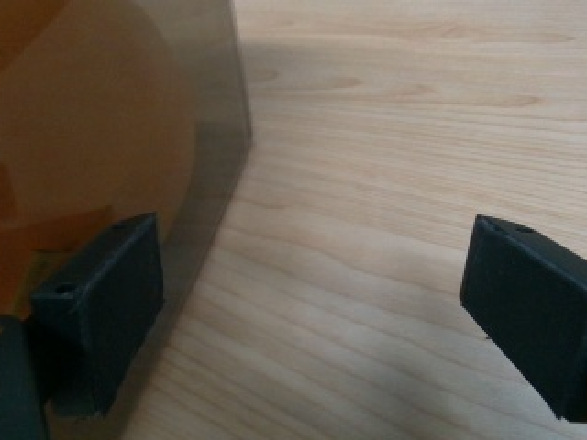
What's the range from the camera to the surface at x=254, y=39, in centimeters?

26.7

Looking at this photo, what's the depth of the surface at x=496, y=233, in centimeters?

8.9

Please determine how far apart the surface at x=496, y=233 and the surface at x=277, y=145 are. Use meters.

0.122

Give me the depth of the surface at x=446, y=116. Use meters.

0.189

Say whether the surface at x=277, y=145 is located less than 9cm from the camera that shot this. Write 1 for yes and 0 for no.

0

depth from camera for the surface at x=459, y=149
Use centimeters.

17.4

